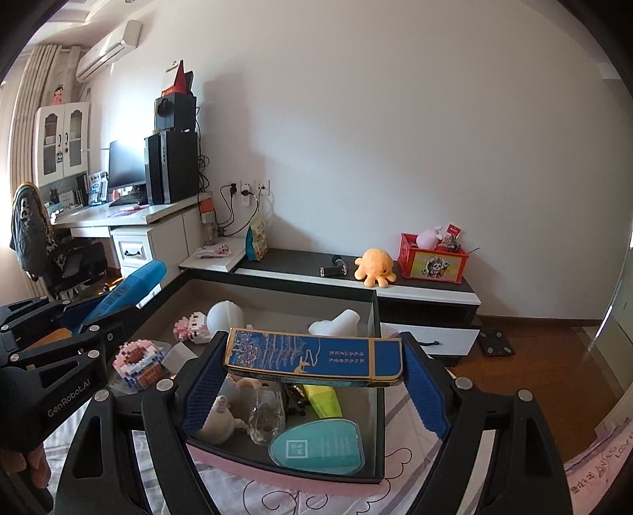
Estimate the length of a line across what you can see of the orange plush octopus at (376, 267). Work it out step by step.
Real size: about 16.7 cm
Endpoints: (356, 267), (393, 268)
Apparent size = sqrt((393 - 356)^2 + (268 - 267)^2) = 37 px
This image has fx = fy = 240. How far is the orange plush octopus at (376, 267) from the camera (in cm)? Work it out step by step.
Depth = focal length * real size / apparent size = 240 * 16.7 / 37 = 108.3 cm
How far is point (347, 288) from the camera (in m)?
0.32
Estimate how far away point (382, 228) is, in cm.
126.1
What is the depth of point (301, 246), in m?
1.38
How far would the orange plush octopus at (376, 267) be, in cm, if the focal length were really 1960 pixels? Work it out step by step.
Depth = focal length * real size / apparent size = 1960 * 16.7 / 37 = 884.6 cm
